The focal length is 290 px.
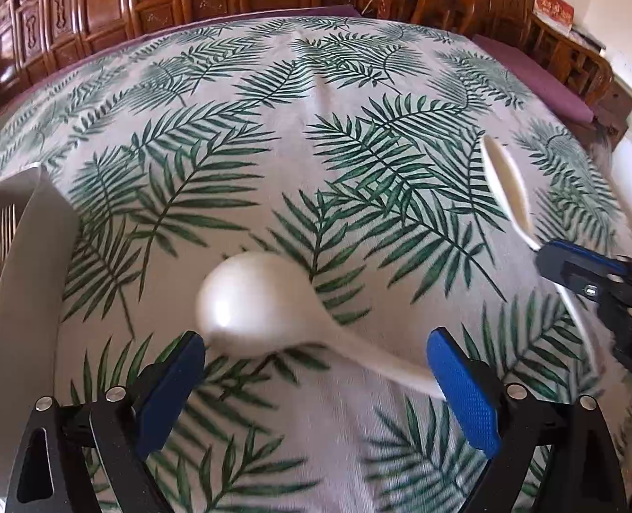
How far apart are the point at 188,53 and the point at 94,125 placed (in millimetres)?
173

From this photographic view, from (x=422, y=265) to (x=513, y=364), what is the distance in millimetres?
78

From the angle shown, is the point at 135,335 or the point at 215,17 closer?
the point at 135,335

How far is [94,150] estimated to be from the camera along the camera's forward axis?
198 millimetres

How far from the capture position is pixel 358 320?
135 mm

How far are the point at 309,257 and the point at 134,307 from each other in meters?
0.100

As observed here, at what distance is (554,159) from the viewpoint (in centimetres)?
21.8

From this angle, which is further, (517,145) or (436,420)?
(517,145)

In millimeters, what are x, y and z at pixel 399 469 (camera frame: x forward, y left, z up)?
(100, -37, -95)

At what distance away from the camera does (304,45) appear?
300 millimetres

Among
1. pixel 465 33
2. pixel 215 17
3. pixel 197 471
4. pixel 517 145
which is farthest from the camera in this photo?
pixel 215 17

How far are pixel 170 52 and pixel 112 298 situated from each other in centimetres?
38.1

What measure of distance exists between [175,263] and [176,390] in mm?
81

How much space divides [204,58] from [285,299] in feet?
1.120

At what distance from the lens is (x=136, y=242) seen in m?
0.152

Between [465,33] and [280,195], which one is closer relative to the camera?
[280,195]

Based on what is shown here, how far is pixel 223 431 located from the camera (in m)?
0.107

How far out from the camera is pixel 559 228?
17.0 centimetres

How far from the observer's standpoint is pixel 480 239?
0.529 feet

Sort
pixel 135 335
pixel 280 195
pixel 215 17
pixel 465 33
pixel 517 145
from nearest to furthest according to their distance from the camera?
1. pixel 135 335
2. pixel 280 195
3. pixel 517 145
4. pixel 465 33
5. pixel 215 17

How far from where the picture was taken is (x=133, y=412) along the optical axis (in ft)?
0.205

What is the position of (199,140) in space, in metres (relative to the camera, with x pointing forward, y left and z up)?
(0.197, 0.089, 0.088)

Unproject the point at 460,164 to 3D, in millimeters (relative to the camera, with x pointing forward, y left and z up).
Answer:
(195, -111, 70)
